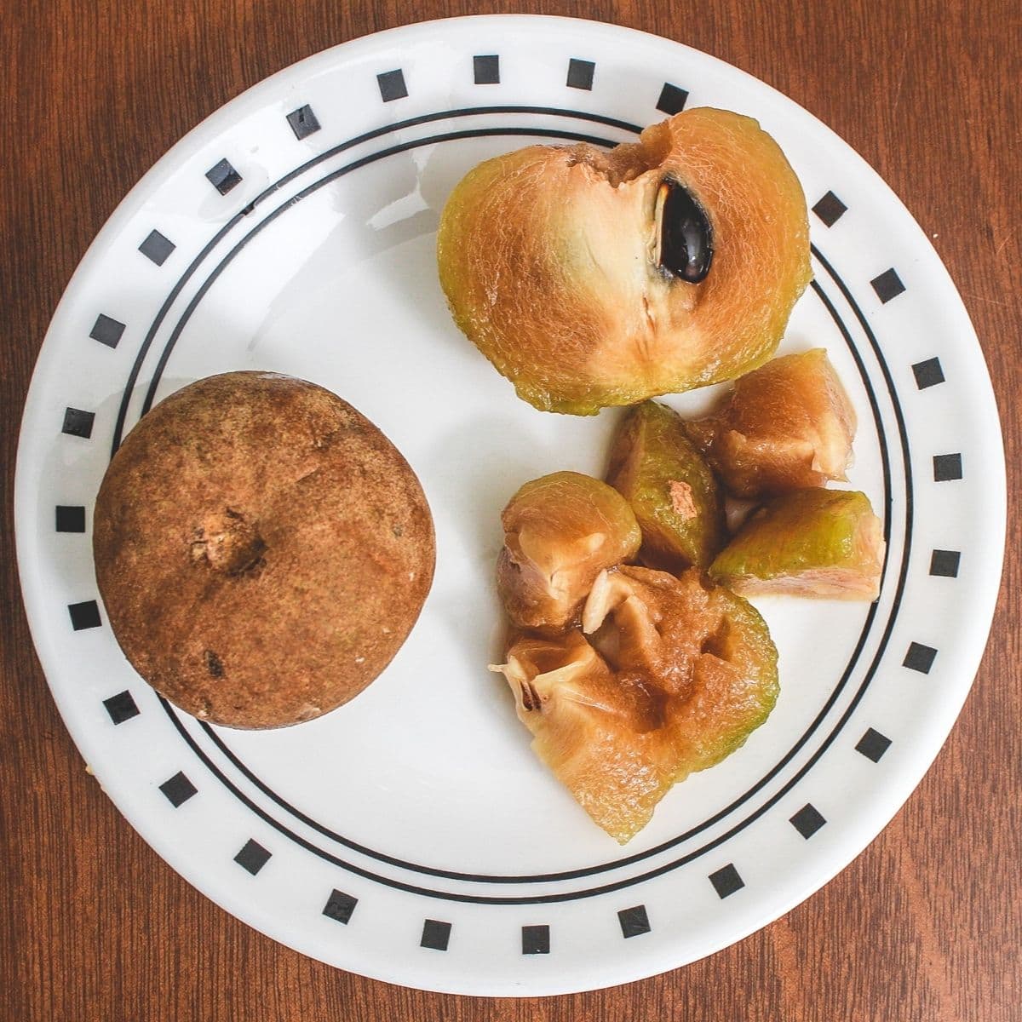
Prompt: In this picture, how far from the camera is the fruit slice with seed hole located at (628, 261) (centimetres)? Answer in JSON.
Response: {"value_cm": 21.4}

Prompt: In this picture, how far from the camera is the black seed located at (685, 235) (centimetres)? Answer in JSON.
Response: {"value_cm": 21.0}

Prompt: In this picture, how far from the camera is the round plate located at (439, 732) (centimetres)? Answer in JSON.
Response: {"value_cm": 24.0}

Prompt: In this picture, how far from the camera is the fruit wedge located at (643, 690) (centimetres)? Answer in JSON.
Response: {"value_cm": 23.4}

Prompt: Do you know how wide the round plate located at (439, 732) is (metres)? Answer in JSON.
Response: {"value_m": 0.180}

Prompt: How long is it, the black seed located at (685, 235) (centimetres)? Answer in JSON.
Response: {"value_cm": 1.7}

